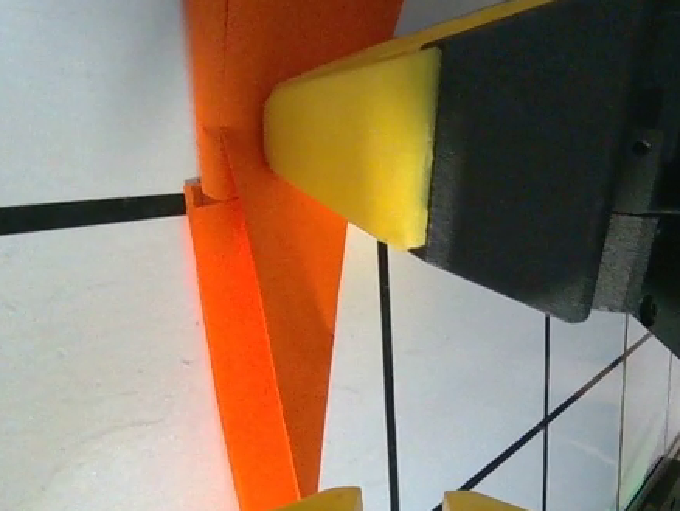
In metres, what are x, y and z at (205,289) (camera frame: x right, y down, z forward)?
(-0.025, 0.006, 0.115)

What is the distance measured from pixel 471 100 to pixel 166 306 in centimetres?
6.3

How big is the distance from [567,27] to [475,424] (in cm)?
13.8

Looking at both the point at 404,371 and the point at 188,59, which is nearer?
the point at 188,59

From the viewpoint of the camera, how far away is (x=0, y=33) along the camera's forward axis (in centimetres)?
9.0

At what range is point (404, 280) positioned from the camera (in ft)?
0.534

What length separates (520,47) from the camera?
0.308 feet

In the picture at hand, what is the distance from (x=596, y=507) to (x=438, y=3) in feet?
0.849

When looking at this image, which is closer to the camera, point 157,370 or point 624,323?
point 157,370

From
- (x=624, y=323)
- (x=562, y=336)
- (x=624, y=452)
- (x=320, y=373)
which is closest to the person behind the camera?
(x=320, y=373)

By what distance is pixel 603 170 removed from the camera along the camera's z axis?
0.329 ft

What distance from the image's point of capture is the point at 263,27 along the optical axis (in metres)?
0.120

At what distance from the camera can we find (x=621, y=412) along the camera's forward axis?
0.317 metres

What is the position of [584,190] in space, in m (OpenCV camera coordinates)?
(0.041, -0.011, 0.101)

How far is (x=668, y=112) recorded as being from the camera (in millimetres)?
104

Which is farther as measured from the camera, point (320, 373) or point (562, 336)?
point (562, 336)

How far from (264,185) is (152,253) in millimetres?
26

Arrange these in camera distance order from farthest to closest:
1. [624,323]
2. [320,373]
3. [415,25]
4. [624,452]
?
[624,452] → [624,323] → [415,25] → [320,373]

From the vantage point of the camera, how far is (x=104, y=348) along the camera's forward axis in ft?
0.339

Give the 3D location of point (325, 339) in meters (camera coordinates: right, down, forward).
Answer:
(-0.003, 0.019, 0.139)

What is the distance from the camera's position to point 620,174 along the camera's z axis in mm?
105

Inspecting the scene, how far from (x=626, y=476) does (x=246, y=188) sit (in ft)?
1.038

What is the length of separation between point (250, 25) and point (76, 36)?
32 mm
